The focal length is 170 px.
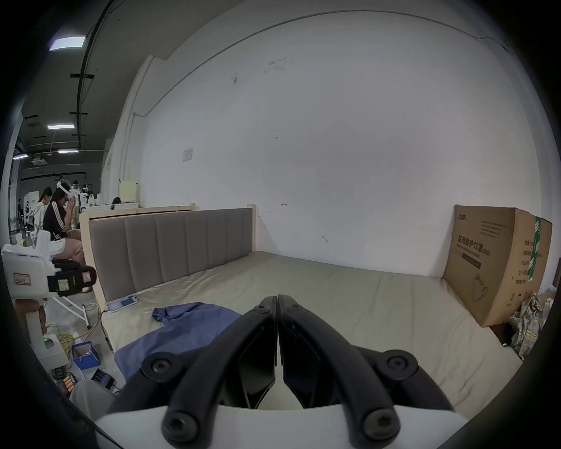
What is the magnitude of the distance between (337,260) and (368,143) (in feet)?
2.73

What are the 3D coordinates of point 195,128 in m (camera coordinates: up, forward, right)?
(1.237, 1.721, -1.098)

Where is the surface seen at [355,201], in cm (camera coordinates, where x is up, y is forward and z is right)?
(15.5, 101.7, 49.2)

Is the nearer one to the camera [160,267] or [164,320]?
[164,320]

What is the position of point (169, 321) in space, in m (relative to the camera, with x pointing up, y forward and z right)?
(-0.329, 0.422, -0.378)

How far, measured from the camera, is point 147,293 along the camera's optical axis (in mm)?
563

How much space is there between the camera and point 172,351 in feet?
1.02

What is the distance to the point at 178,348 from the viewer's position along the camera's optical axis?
332mm

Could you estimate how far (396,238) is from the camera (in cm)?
90.5

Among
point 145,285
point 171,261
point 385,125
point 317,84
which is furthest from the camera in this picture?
point 317,84

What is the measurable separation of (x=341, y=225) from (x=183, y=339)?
106.0 centimetres

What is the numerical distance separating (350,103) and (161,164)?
289.1 cm

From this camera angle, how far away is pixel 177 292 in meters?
0.63

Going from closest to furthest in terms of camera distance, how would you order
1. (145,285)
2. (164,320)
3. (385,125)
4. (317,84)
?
(164,320) → (145,285) → (385,125) → (317,84)

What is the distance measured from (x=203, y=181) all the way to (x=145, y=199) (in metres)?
2.33

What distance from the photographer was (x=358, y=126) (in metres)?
0.93

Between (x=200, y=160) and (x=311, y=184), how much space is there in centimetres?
134.9

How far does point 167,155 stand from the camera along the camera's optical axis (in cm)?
211.8

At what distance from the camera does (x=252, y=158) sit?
53.48 inches

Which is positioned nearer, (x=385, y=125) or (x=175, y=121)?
(x=385, y=125)

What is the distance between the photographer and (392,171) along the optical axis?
0.87m

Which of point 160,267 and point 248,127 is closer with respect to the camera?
point 160,267

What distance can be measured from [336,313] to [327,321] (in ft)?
0.21
